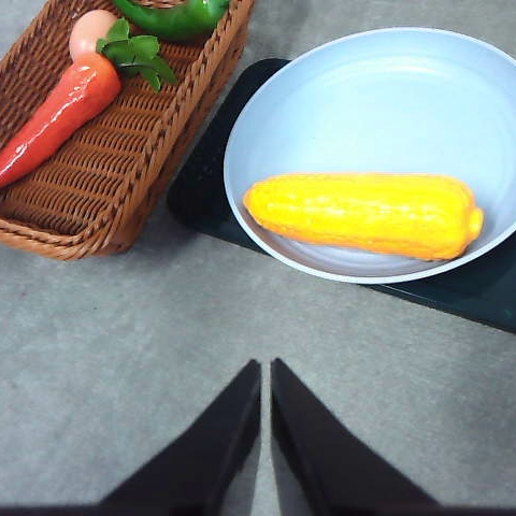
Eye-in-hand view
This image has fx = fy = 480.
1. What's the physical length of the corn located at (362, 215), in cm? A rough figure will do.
13cm or so.
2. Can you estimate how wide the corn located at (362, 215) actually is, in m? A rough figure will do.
It's about 0.04m across.
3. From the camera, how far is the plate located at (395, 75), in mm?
Somewhere near 347mm.
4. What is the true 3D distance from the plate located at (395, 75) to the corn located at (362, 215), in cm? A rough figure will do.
I'd say 14cm.
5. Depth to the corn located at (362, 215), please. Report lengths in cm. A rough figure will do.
26cm, roughly.
